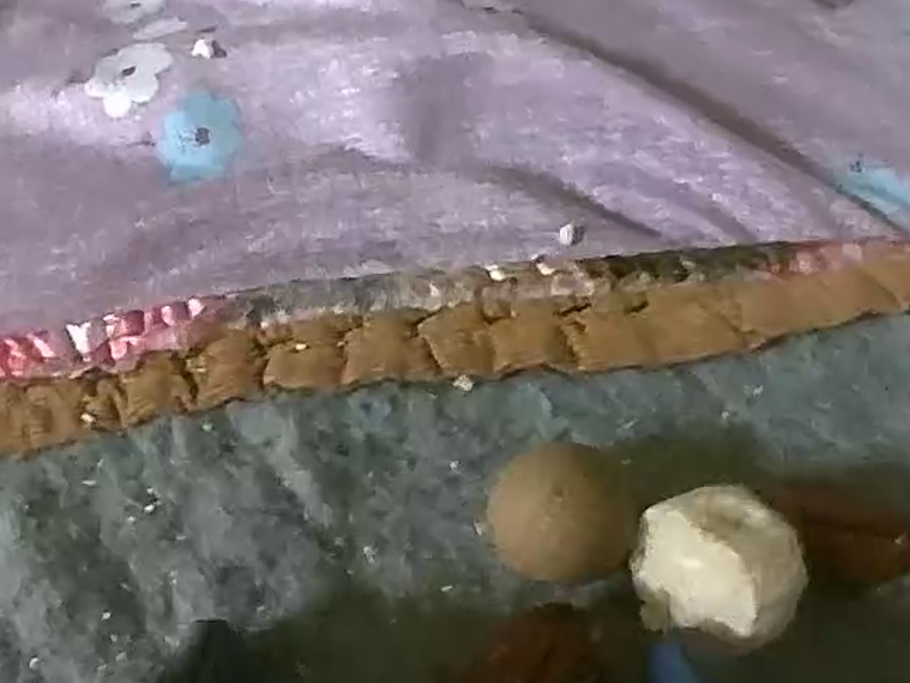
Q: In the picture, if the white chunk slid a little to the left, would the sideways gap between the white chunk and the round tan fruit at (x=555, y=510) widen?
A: No.
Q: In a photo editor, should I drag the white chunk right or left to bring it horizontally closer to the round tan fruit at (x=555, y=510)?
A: Left.
